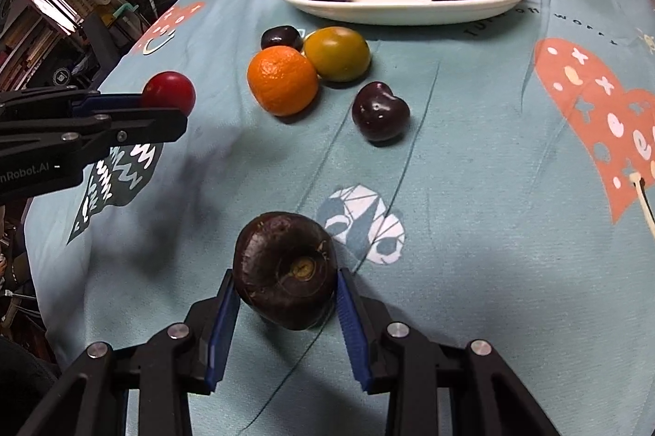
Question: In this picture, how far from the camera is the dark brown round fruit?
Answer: 10.6 cm from the camera.

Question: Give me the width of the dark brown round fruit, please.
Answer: The dark brown round fruit: about 4.1 cm.

